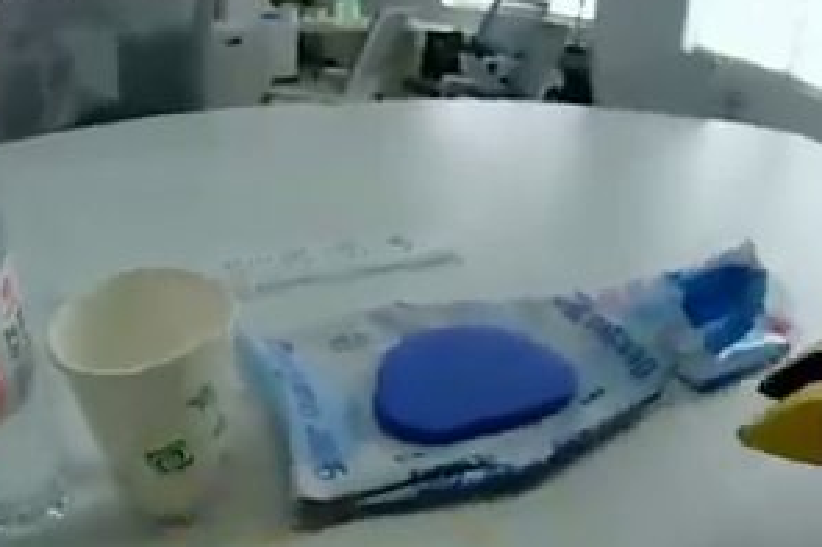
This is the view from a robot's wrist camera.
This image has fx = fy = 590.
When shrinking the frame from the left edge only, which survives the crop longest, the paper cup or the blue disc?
the blue disc
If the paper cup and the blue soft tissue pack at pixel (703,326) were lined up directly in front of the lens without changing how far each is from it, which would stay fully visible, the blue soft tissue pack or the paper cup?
the paper cup
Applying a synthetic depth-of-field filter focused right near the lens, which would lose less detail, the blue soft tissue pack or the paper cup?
the paper cup
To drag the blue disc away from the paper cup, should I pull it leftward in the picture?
no
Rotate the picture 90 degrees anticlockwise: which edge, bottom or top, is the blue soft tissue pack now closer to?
top
